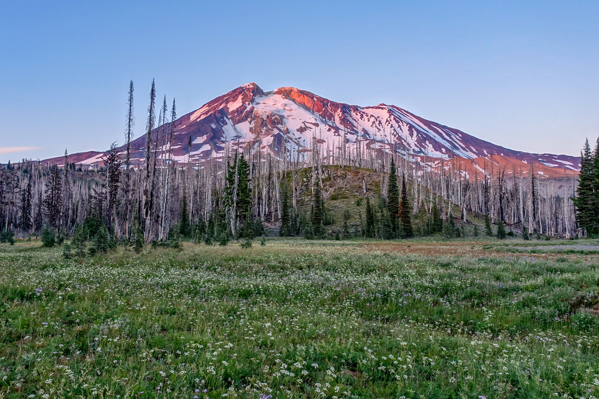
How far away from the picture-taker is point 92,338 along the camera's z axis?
555 cm

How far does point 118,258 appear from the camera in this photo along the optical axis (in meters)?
17.6

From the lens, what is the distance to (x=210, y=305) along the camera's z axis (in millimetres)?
8265

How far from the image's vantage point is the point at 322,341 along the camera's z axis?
5861 millimetres

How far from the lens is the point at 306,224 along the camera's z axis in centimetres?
6290

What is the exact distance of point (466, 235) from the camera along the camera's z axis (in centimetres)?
5940

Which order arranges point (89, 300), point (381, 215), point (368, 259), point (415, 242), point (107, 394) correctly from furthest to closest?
point (381, 215) → point (415, 242) → point (368, 259) → point (89, 300) → point (107, 394)

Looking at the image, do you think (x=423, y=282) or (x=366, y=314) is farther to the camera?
(x=423, y=282)

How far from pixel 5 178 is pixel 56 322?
65917 millimetres

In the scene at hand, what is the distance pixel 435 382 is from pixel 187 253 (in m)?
18.7

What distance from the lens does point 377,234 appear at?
5774 cm

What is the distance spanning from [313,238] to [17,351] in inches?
2021

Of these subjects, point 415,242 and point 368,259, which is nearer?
point 368,259

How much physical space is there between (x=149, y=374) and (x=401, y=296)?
29.4 feet

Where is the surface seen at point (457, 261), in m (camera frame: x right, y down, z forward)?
(9.31, 3.65, 18.29)

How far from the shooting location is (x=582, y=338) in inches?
261

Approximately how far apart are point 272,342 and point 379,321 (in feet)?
10.5

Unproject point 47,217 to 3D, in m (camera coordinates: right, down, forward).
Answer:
(-47.38, 3.47, 59.43)

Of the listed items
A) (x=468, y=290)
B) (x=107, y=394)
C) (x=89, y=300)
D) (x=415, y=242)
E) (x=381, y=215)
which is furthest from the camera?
(x=381, y=215)

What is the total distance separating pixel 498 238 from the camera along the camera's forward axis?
54.3 m

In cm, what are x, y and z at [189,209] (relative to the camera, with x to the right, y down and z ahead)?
(-2732, 257, 7801)

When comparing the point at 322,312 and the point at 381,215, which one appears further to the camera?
the point at 381,215

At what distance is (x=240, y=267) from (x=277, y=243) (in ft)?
84.4
